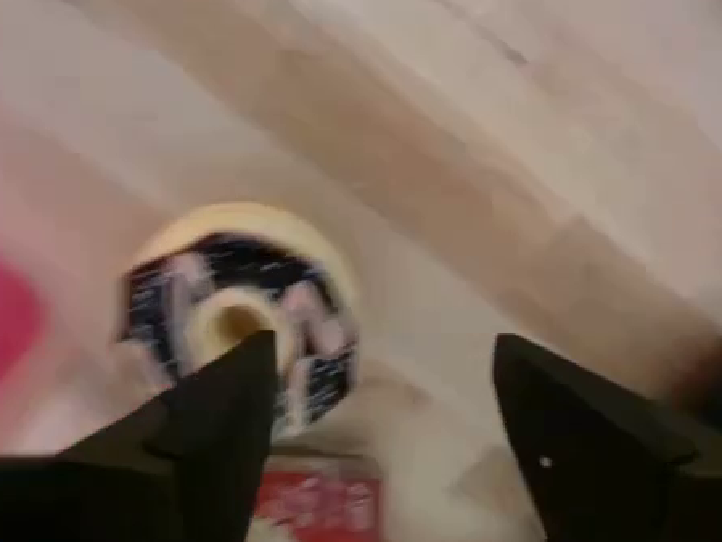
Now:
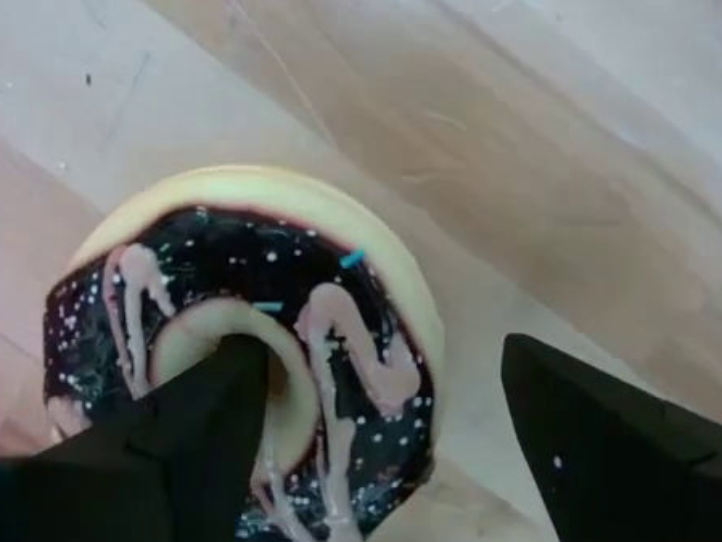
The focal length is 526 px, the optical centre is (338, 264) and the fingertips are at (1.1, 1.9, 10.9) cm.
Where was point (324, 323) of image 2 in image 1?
[295, 303]
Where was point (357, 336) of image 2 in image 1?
[315, 310]
